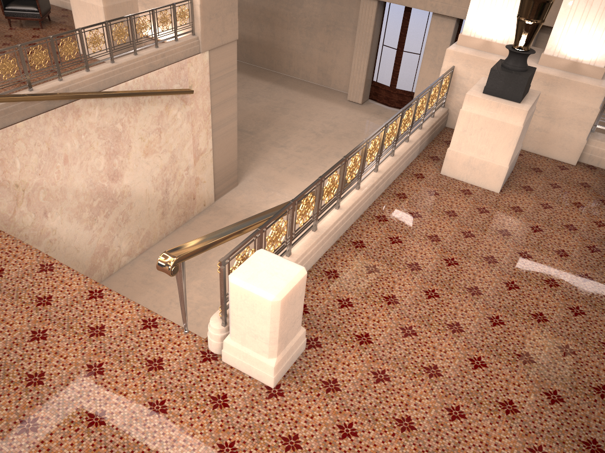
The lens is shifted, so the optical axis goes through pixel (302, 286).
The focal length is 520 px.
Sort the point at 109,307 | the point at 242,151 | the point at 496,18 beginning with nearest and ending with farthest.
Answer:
1. the point at 109,307
2. the point at 496,18
3. the point at 242,151

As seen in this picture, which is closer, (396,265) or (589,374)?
(589,374)

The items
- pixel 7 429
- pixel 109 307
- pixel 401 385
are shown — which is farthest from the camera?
pixel 109 307

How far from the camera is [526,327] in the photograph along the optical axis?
4281 millimetres

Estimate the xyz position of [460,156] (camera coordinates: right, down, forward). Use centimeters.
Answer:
(178, -147, 587)

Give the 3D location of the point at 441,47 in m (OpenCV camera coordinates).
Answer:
(3.49, -6.02, 13.12)

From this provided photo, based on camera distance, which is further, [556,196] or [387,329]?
[556,196]

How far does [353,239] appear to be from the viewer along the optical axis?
5.00 m

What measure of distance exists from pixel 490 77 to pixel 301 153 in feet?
24.5

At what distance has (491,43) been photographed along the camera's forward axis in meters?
6.54

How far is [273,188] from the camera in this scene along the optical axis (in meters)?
11.2

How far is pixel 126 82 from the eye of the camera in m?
7.41

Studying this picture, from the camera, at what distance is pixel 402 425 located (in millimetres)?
3476

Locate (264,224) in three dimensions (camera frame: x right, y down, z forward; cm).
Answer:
(-27, -44, 372)

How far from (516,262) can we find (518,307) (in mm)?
659

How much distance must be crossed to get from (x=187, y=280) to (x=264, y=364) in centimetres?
559

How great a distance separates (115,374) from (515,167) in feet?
17.2

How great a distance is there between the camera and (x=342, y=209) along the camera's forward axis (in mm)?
4920

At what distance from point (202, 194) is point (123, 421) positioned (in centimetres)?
736

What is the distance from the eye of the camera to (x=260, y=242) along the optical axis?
3748 mm

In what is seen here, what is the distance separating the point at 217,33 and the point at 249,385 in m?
7.12

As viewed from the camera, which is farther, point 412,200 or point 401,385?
point 412,200

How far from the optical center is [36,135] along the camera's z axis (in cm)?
651
